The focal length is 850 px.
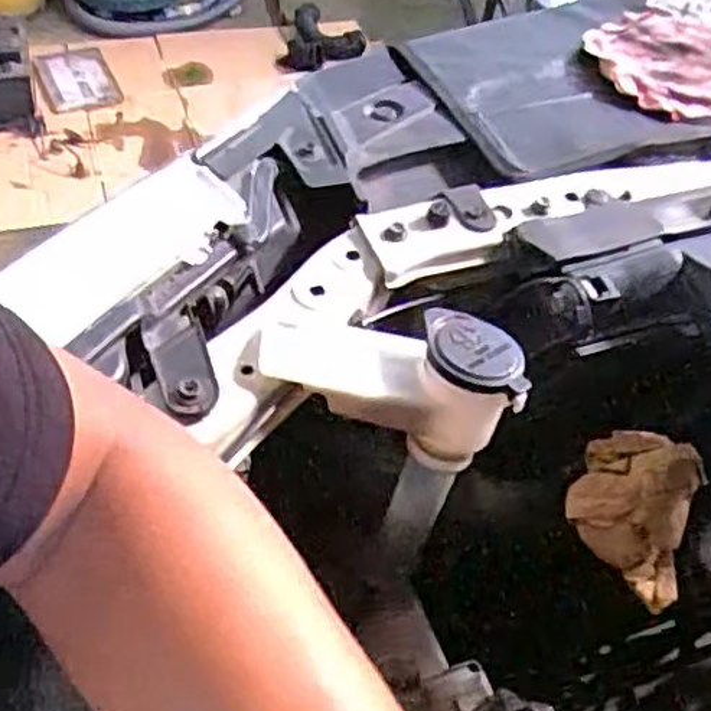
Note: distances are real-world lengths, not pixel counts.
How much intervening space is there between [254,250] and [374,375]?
129 mm

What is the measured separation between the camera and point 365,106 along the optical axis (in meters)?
0.664

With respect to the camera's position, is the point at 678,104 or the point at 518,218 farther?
the point at 678,104

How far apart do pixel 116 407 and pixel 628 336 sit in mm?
347

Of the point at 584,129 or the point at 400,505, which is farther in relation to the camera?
the point at 584,129

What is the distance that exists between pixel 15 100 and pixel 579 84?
7.080 feet

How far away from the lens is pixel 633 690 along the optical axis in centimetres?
58.1

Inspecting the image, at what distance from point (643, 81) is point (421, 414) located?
0.393m

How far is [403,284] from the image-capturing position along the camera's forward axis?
53.8 cm

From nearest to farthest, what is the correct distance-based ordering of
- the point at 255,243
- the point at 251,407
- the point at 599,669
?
the point at 251,407 → the point at 255,243 → the point at 599,669

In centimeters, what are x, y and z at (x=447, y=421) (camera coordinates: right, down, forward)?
(4.9, 3.5, 46.2)

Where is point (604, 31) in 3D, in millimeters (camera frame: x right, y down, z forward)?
(221, -288, 742)

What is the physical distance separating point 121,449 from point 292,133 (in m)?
0.401

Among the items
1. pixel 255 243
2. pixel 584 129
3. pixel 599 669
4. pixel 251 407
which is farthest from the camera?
pixel 584 129

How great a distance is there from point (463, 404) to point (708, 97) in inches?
15.65

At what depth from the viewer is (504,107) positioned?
0.673 meters

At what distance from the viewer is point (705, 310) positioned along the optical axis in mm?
520

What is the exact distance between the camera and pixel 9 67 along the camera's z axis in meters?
2.421

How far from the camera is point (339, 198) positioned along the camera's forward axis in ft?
1.903

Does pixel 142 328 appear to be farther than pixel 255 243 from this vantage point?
No

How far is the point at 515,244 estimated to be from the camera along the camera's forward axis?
556mm

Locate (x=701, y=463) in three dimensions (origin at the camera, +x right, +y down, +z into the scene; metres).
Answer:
(0.214, 0.066, 0.540)

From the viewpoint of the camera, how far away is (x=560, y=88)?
0.691 m
